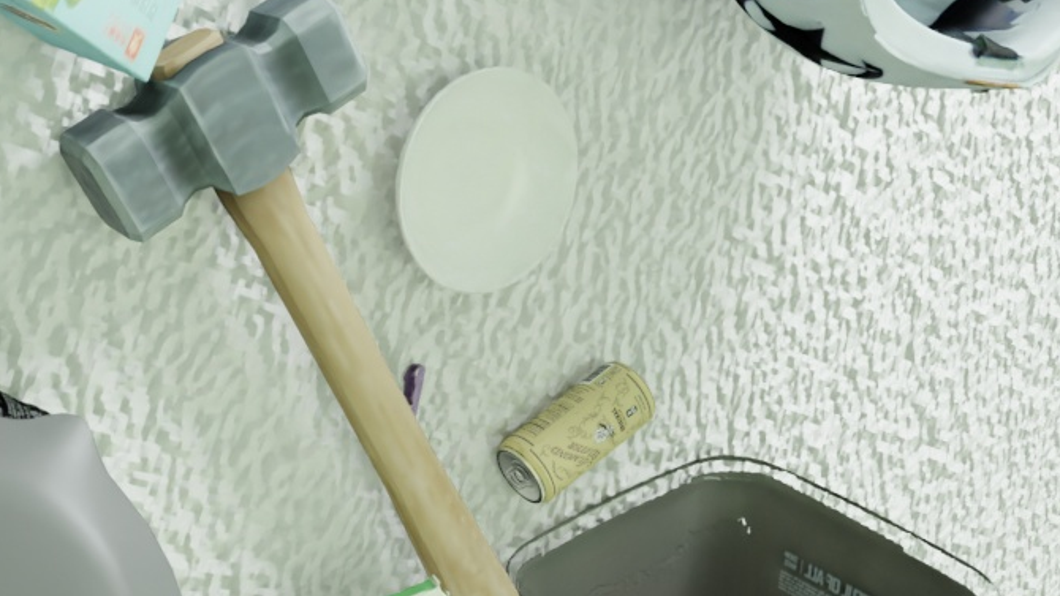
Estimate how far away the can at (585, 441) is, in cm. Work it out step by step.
Endpoints: (509, 485), (642, 378)
Real size ≈ 8.8 cm
Size in the image = √((642 - 509)² + (485 - 378)²) = 171 px
Focal length ≈ 1450 px
Distance = focal length × real size / size in the image = 1450 × 8.8 / 171 = 74.6 cm
